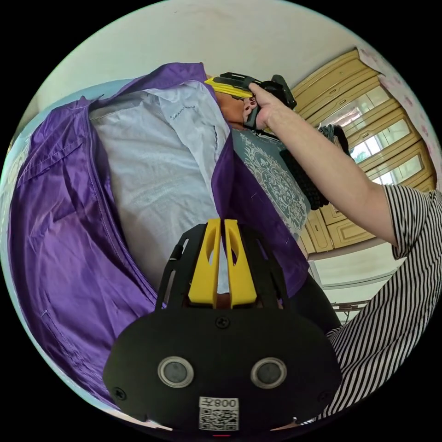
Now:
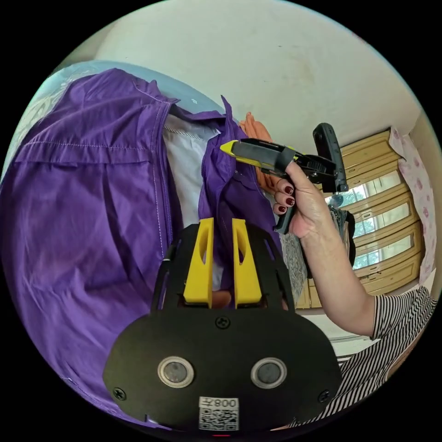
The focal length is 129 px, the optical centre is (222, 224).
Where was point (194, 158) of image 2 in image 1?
[122, 124]
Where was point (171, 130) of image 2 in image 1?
[100, 117]
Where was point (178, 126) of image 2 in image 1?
[105, 112]
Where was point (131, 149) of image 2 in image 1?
[73, 143]
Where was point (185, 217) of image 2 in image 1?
[113, 162]
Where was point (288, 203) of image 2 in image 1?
moved
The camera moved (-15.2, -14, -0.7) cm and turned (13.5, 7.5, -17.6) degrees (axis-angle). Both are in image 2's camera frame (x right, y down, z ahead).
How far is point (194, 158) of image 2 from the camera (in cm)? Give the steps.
In image 1: (122, 124)
Lens distortion: too large to triangulate
Depth by eye ~ 25.8 cm
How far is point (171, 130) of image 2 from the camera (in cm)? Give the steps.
In image 1: (100, 117)
Lens distortion: too large to triangulate
Depth by eye ~ 21.5 cm
